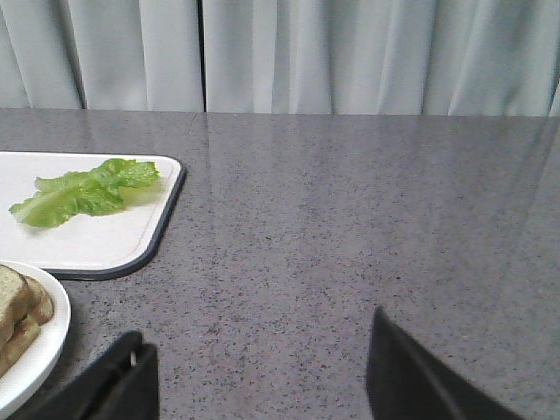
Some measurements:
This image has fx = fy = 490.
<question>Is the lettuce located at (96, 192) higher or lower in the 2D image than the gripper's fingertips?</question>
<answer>higher</answer>
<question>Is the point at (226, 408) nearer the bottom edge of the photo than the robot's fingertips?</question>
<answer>yep</answer>
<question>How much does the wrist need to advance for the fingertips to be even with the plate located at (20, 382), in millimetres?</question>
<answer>approx. 170 millimetres</answer>
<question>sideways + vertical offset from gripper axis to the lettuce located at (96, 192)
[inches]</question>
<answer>6.5 inches to the left and 2.9 inches down</answer>
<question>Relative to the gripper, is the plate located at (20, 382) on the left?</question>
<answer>yep</answer>
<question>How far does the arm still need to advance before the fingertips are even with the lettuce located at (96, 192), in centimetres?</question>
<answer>approx. 39.4 centimetres</answer>
